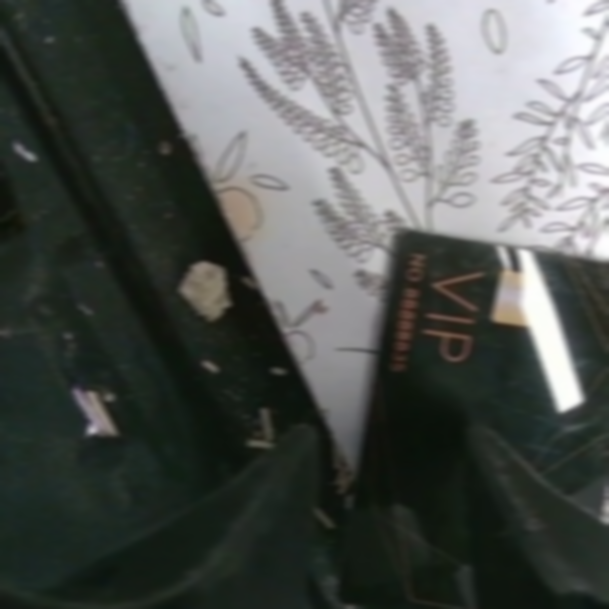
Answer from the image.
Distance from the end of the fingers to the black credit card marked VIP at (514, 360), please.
3.2 cm away.
